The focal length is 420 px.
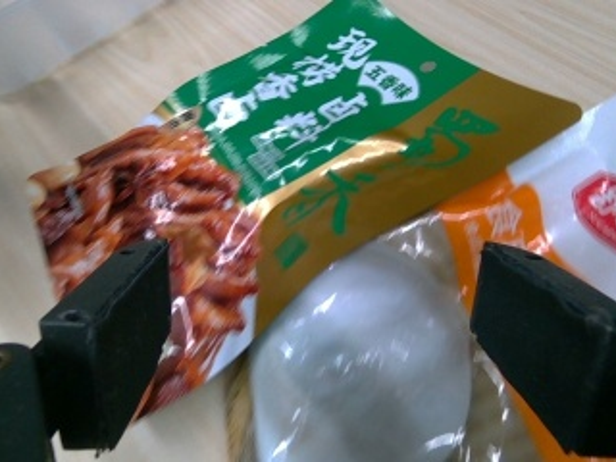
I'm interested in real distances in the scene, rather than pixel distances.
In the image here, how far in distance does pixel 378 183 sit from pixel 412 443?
0.097 metres

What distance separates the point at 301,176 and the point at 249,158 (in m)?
0.032

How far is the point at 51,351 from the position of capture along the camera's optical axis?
0.061 meters

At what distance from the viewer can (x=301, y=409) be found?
0.465ft

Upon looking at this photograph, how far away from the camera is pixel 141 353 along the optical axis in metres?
0.078

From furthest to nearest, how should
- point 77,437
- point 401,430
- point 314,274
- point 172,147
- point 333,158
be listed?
point 172,147, point 333,158, point 314,274, point 401,430, point 77,437

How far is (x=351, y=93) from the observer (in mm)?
219

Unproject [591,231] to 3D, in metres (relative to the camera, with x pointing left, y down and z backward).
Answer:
(-0.099, 0.000, -0.152)

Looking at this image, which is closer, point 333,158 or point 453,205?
point 453,205

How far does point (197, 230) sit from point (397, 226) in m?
0.086

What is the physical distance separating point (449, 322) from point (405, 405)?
0.100 ft

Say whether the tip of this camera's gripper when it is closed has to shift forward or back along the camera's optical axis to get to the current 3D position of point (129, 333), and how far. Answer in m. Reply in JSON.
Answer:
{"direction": "back", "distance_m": 0.039}

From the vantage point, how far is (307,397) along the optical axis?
0.143 metres

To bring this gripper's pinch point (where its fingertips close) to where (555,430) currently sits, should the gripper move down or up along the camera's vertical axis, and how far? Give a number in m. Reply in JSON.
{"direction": "down", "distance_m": 0.028}

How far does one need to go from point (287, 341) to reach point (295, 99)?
5.18 inches

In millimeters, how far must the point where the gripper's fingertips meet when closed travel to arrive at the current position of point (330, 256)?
49

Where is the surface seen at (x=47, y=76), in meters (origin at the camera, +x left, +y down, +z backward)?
(0.172, -0.102, -0.263)

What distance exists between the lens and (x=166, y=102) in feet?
0.777

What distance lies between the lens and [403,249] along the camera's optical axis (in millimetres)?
157

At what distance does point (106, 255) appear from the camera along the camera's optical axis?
0.187m

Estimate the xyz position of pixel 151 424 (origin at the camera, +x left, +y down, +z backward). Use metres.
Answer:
(0.067, 0.082, -0.173)

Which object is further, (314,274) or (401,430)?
(314,274)

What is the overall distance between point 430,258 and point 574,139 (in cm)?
7.4

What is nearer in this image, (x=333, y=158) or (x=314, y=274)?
(x=314, y=274)

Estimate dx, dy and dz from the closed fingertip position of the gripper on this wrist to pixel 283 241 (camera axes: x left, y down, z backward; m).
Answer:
(0.011, -0.002, -0.058)

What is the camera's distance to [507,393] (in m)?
0.130

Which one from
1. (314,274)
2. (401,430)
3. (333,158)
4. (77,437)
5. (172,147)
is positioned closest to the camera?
(77,437)
